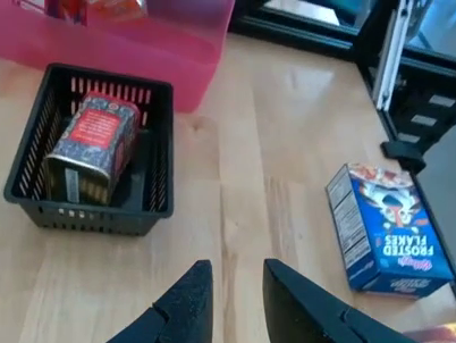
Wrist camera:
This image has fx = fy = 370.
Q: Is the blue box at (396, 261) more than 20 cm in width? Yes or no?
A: No
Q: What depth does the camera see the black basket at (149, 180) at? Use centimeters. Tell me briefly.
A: Looks like 32.7 cm.
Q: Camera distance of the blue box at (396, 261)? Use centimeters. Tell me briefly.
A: Around 29.9 cm.
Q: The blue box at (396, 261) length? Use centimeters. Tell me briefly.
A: That's around 12.3 cm.
